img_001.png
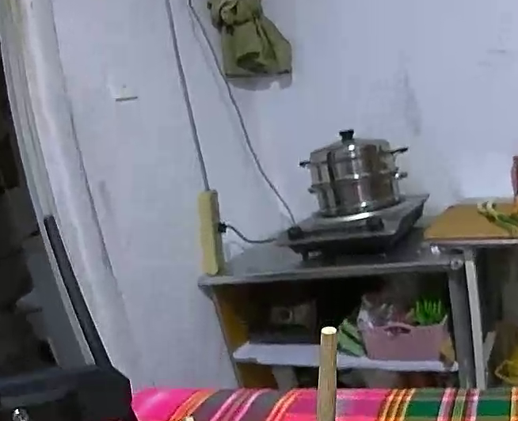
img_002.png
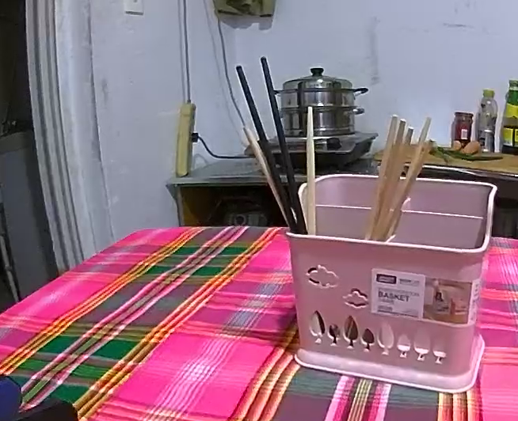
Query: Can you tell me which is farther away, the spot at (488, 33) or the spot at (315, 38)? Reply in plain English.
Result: The spot at (315, 38) is more distant.
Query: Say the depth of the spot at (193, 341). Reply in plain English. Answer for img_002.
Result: Close to 0.43 meters.
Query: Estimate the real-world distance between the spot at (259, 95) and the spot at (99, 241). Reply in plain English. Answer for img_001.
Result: Estimated: 0.82 meters.
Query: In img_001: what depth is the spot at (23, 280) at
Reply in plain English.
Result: The camera is 2.85 meters from the spot at (23, 280).
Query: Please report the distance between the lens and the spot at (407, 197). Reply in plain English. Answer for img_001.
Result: Looks like 1.35 meters.
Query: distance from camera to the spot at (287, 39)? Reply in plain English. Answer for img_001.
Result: Looks like 1.60 meters.
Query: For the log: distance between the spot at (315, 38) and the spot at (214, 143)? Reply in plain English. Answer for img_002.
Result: That's roughly 0.53 meters.
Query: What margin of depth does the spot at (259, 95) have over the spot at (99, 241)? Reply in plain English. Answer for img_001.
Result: By about 0.54 meters.
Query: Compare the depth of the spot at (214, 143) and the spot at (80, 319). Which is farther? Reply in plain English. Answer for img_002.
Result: The spot at (214, 143).
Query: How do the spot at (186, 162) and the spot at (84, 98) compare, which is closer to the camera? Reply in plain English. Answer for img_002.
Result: The spot at (84, 98), by the look of it.
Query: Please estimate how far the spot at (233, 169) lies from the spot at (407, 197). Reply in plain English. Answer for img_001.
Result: 0.53 meters
